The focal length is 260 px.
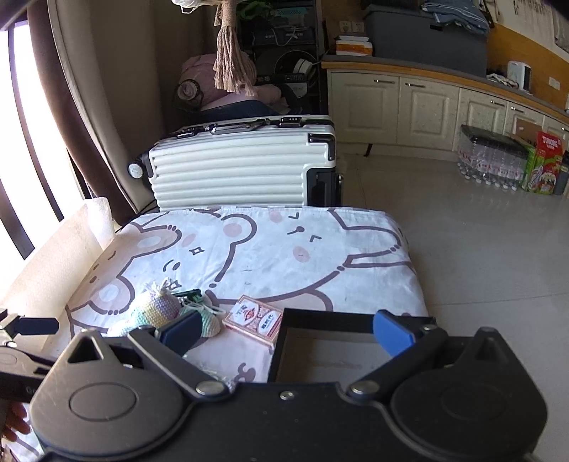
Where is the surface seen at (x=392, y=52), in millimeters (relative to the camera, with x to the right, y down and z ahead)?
(556, -1053, 1068)

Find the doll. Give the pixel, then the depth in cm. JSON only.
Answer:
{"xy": [156, 307], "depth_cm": 33.7}

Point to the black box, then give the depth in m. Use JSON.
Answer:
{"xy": [320, 319], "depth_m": 0.324}

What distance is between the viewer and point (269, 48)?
3.532 feet

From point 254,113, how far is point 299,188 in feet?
0.966

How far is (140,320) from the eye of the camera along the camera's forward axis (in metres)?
0.323

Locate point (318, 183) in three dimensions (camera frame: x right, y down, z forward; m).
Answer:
(0.065, -0.143, 0.588)

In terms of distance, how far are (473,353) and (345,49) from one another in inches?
60.18

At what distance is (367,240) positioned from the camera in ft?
1.694

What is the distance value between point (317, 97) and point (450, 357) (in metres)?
1.364

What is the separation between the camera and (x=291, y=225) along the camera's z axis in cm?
56.8

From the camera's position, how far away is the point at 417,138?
1.216m

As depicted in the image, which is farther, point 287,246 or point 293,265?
point 287,246

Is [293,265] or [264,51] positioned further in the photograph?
[264,51]

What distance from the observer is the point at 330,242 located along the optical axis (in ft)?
1.705

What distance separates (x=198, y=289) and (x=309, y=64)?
42.76 inches

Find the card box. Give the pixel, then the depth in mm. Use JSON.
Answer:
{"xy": [254, 319], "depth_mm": 372}

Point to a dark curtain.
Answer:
(53, 106)

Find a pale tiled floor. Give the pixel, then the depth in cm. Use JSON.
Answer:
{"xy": [480, 255], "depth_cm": 68.5}

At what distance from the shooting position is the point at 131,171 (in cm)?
59.5

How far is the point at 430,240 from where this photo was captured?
76.0 centimetres

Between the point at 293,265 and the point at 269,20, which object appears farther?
the point at 269,20
